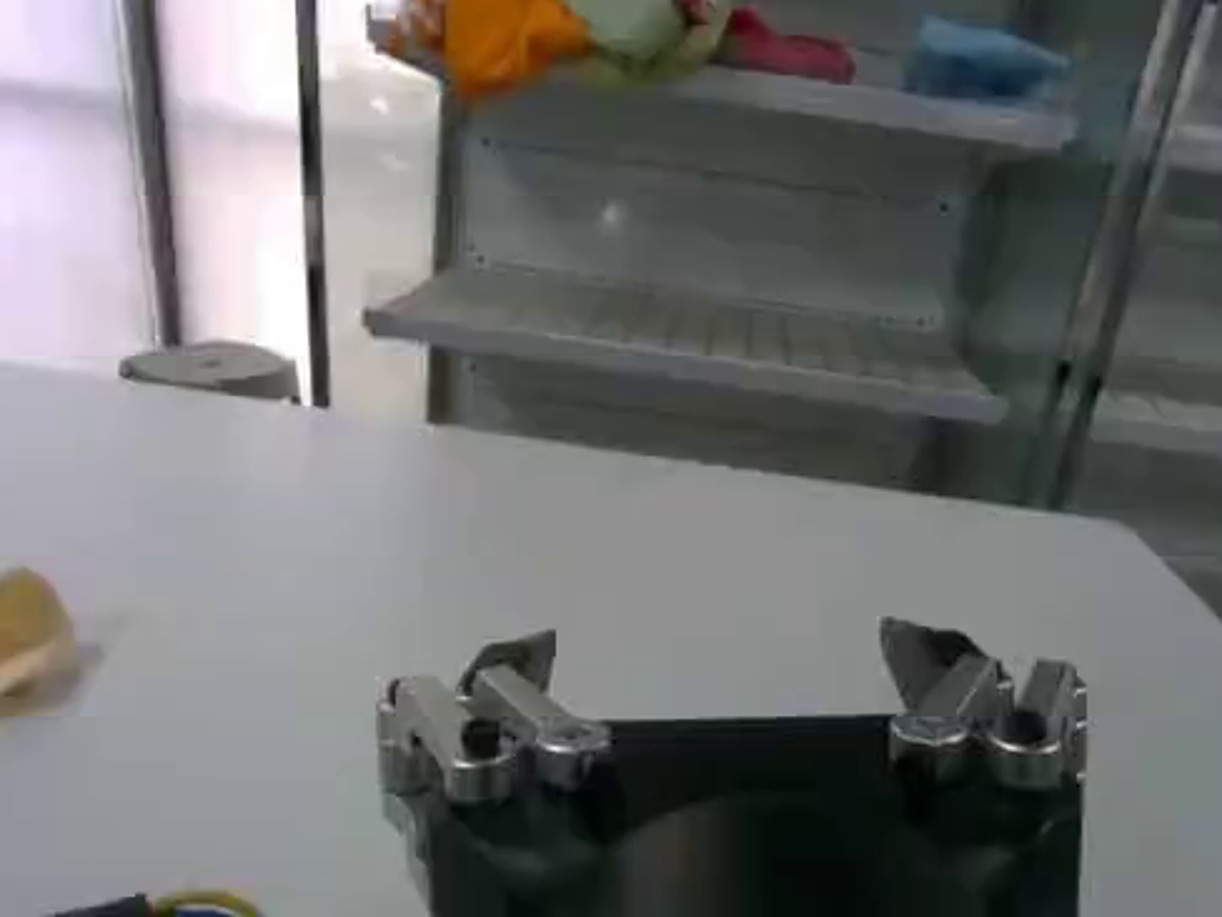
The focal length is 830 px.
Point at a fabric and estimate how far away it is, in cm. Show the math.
Position in the image: (965, 61)
Endpoints: (913, 52), (1048, 78)
Span in the image = √((1048 - 913)² + (78 - 52)²) = 137 px
Real span ≈ 16.9 cm
Distance from the camera = focal length × real span / span in the image = 830 × 16.9 / 137 = 102.4 cm
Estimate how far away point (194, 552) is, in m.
0.42
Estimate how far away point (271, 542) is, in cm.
43.6
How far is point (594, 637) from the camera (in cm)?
39.7
